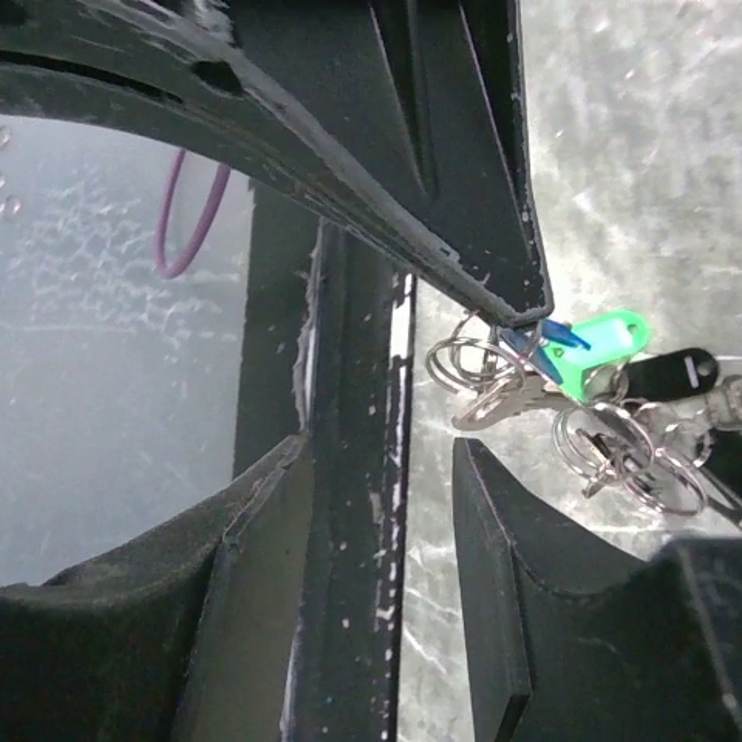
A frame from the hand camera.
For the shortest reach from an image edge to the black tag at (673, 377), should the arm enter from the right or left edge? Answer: right
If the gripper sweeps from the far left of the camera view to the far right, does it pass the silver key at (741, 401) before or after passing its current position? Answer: after
